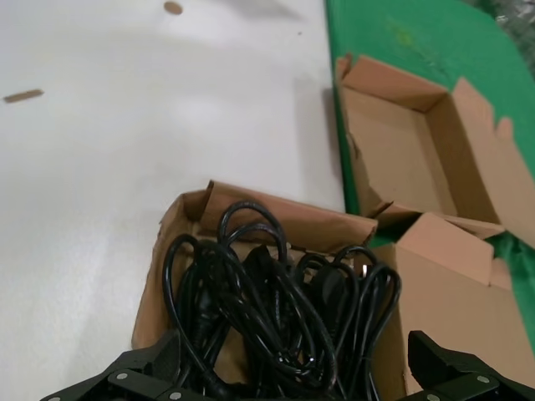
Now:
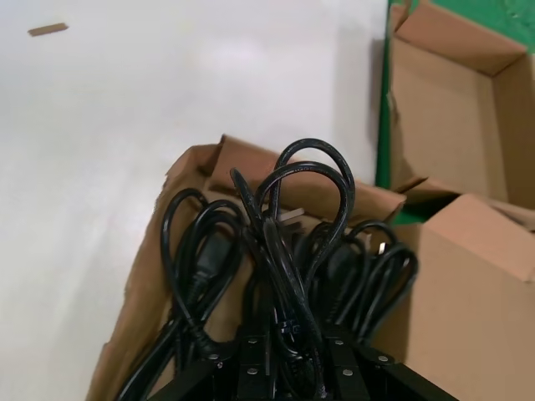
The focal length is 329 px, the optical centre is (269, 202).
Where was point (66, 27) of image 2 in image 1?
[41, 92]
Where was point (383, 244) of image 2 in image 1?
[365, 266]
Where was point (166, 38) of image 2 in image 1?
[140, 97]
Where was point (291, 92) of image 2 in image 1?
[260, 138]
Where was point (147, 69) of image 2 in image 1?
[125, 127]
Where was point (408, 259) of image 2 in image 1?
[389, 276]
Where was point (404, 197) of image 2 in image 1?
[376, 221]
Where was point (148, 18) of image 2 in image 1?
[121, 81]
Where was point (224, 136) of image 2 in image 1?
[212, 182]
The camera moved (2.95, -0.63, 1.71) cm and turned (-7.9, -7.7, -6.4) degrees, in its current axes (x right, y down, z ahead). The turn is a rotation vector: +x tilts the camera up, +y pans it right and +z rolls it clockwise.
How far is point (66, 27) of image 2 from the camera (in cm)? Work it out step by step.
Same point in image 1: (41, 92)
Lens distortion: small
Corrected for the turn = (41, 92) rotated by (7.9, 7.7, 6.4) degrees = (105, 27)
Disparity in x = 105 - 66 = 39 px
Pixels from centre = 105 - 269 = -164 px
Depth = (focal length * move right - pixels from centre * move ahead) / disparity = (329 * 2.95 - (-164) * 1.71) / 39 = (970.55 - (-280.44)) / 39 = 1250.99 / 39 = 32.1 cm
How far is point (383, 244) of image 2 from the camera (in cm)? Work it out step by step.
Same point in image 1: (365, 266)
Lens distortion: small
Corrected for the turn = (365, 266) rotated by (7.9, 7.7, 6.4) degrees = (407, 235)
Disparity in x = 407 - 383 = 24 px
Pixels from centre = 407 - 269 = 138 px
Depth = (focal length * move right - pixels from centre * move ahead) / disparity = (329 * 2.95 - 138 * 1.71) / 24 = (970.55 - 235.98) / 24 = 734.57 / 24 = 30.6 cm
